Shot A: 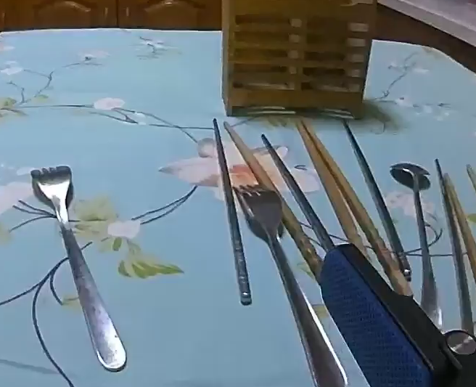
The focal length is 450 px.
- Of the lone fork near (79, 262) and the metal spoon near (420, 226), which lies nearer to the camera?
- The lone fork
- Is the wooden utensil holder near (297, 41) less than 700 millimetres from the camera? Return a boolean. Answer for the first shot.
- True
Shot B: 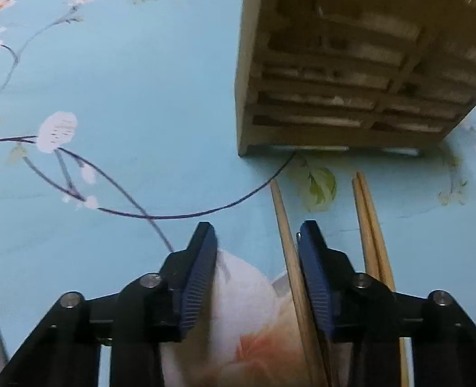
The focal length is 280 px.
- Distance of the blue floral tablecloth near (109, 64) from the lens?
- 175 millimetres
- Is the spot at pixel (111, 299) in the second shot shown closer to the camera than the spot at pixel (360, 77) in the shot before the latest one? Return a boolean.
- True
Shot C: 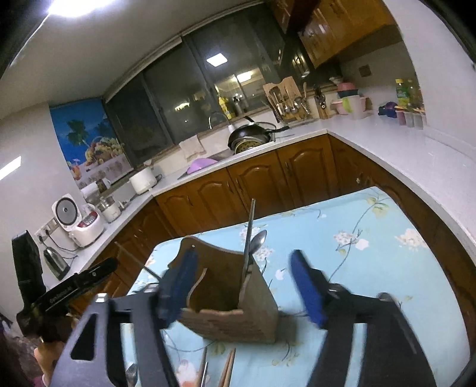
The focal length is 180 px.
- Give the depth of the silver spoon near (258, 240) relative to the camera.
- 206 millimetres
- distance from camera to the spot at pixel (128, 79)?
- 1521 millimetres
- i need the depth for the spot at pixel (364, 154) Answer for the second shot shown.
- 164 millimetres
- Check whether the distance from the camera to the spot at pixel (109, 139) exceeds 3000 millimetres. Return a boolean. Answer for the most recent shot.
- False
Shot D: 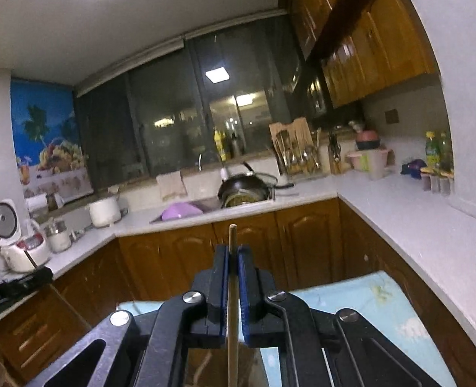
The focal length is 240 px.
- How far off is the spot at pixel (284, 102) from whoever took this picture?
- 1791 millimetres
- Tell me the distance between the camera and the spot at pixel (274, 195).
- 1379 millimetres
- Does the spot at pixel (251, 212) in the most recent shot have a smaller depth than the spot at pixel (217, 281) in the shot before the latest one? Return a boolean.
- False
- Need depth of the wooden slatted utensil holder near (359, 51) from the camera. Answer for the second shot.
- 91 millimetres
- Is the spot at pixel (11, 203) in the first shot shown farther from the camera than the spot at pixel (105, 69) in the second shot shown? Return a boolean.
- True
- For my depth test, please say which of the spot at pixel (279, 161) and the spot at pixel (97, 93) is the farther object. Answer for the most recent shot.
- The spot at pixel (97, 93)
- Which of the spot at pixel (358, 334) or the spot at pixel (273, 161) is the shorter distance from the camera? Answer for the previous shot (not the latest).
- The spot at pixel (358, 334)
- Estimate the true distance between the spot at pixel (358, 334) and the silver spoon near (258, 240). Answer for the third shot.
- 205 millimetres
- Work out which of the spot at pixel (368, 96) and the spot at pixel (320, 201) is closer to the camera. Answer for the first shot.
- The spot at pixel (320, 201)
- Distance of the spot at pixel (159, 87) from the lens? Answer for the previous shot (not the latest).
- 1619 millimetres
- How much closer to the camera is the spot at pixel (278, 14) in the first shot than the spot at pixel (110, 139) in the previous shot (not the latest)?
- 1387 millimetres
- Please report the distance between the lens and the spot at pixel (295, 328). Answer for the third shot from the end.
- 120 millimetres
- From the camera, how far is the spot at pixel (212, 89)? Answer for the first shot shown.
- 478 millimetres
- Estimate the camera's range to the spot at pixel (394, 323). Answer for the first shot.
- 85 millimetres
